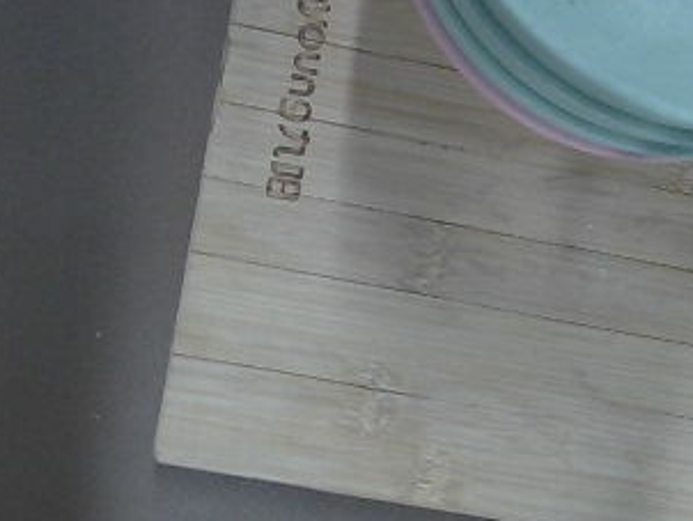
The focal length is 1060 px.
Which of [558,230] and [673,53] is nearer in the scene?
[673,53]

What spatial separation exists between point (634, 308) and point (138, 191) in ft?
0.508

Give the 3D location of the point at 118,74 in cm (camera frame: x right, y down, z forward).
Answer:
(-6.9, -5.6, 32.1)

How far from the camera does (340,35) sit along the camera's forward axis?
1.014 ft

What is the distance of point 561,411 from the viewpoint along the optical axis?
32.3cm

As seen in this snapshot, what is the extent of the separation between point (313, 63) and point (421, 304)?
0.255 ft

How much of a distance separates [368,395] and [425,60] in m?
0.101

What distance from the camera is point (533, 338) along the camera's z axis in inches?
12.60

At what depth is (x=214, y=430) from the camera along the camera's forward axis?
316mm

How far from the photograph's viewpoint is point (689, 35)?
256 millimetres

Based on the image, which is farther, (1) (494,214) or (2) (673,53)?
(1) (494,214)

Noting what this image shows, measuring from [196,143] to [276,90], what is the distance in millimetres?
32

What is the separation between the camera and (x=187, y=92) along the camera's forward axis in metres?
0.322

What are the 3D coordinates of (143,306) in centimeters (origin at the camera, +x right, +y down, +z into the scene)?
(-6.2, 1.4, 32.7)

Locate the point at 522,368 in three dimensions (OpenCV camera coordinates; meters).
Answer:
(0.053, 0.033, 0.321)

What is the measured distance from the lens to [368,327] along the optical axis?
0.317m

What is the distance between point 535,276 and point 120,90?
0.137 meters

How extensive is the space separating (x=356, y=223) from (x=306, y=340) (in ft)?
0.125

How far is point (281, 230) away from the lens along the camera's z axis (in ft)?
1.026

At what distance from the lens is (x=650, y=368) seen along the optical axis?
0.323 metres

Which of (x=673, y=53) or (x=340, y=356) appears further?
(x=340, y=356)
